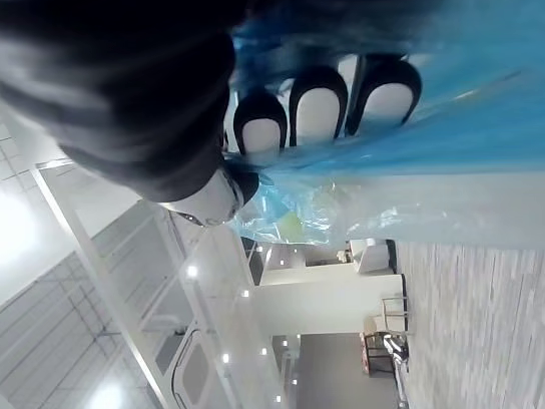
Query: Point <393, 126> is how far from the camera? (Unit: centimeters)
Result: ~9.9 cm
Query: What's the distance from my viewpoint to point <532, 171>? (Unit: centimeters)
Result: ~12.6 cm
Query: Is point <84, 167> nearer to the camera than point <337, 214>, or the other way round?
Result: Point <84, 167>
